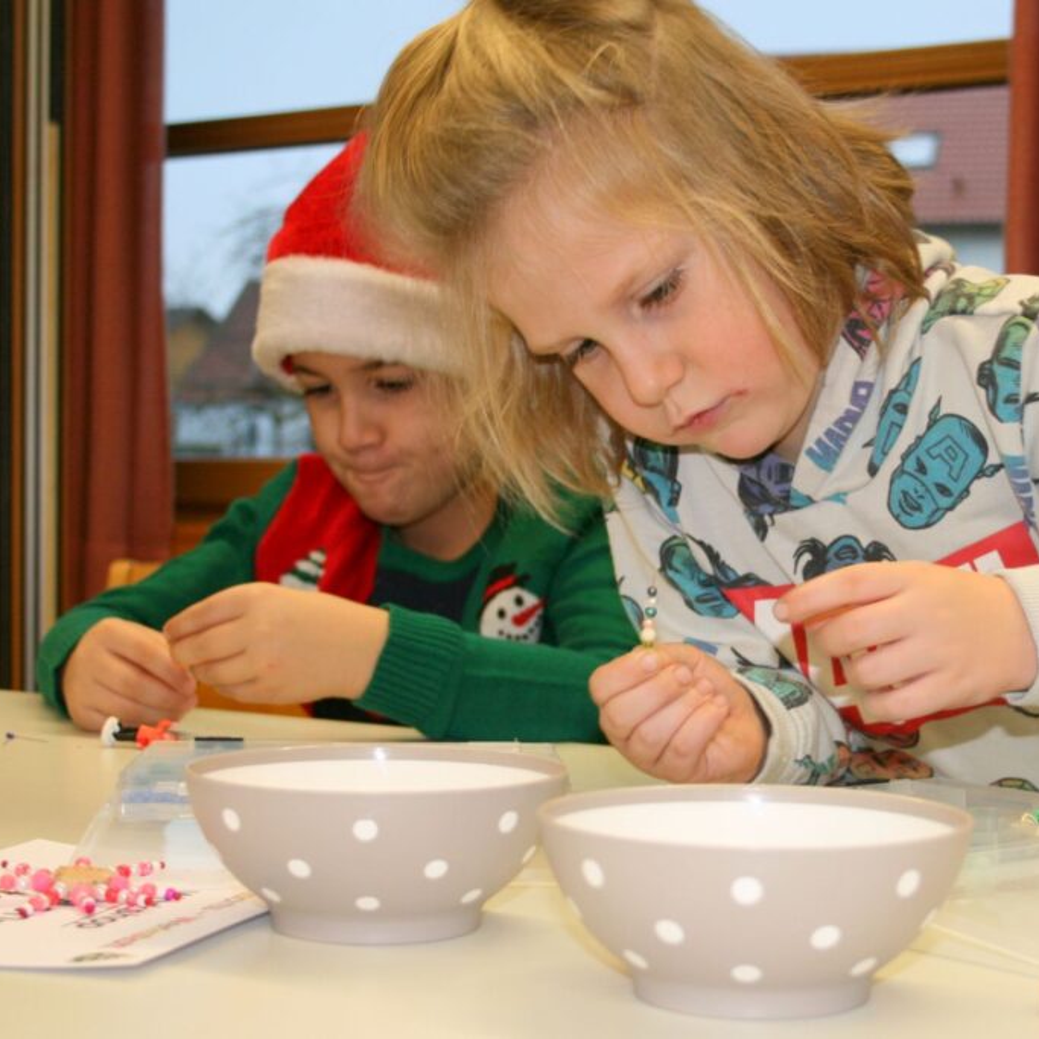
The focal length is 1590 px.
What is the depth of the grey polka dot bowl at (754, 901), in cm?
47.8
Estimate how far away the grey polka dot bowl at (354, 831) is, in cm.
56.3
